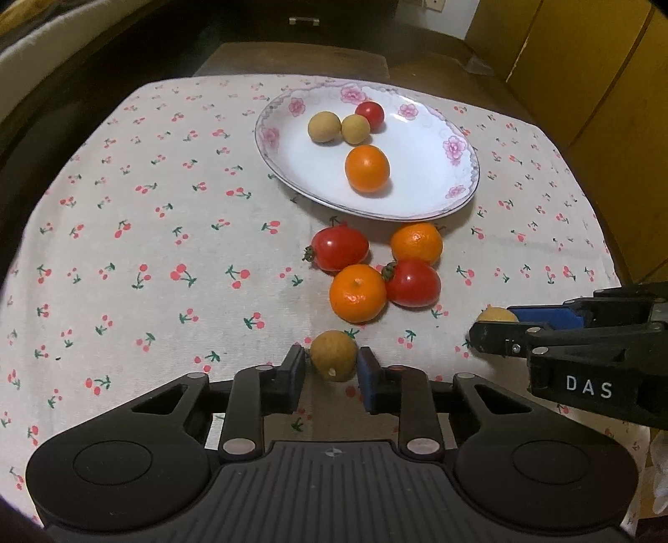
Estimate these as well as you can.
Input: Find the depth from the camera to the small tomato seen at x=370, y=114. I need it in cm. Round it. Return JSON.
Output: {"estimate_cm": 26}
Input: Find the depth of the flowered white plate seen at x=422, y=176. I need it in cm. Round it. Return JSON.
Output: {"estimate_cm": 25}
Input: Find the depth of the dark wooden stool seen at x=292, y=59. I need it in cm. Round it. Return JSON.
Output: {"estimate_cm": 37}
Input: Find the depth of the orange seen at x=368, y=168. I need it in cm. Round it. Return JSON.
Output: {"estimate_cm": 21}
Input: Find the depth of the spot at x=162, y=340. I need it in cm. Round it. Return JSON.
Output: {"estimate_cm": 16}
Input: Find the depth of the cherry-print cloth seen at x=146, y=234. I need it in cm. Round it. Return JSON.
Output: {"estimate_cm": 19}
